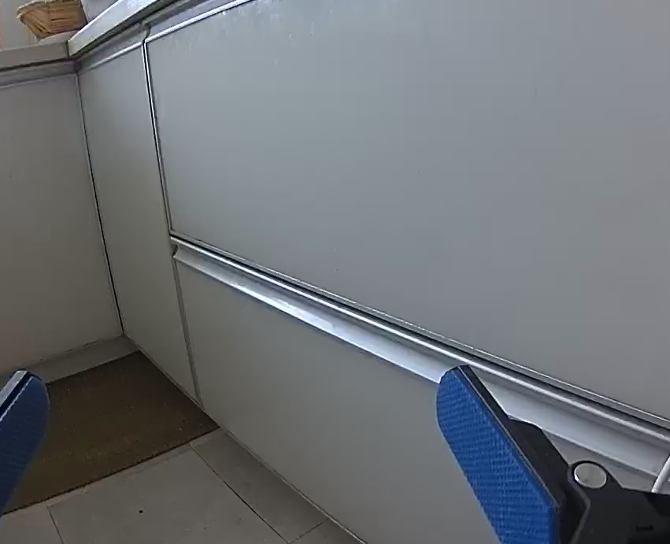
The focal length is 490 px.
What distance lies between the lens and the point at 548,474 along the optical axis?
2.94 inches

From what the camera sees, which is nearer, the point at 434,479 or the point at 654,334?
the point at 654,334

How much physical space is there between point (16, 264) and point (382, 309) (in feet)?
2.710

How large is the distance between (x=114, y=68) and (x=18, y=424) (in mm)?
782

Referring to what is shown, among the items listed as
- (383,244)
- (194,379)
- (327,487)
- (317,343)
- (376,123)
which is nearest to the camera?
(376,123)

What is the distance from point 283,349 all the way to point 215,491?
1.175 feet

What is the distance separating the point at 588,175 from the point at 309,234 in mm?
270

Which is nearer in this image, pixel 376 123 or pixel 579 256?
pixel 579 256

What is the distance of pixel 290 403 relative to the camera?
576 millimetres

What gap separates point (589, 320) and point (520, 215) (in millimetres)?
81

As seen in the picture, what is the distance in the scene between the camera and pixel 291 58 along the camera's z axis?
1.319 ft

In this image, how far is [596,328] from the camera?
0.274 metres

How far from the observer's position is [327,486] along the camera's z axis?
0.568 meters

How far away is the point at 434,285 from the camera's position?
14.38 inches

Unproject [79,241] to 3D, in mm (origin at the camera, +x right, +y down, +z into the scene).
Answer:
(-548, -62, 947)

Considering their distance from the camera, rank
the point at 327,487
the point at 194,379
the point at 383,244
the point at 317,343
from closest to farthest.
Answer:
the point at 383,244
the point at 317,343
the point at 327,487
the point at 194,379

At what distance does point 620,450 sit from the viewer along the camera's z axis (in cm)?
27.1

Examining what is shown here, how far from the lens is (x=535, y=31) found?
0.246 meters

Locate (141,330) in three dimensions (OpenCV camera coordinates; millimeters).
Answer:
(-401, 127, 957)

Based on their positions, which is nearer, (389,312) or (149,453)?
(389,312)

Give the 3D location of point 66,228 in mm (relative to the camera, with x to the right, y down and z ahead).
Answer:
(-567, -88, 917)

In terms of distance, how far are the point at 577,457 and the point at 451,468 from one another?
12.9 cm

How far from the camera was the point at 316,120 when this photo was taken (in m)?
0.405
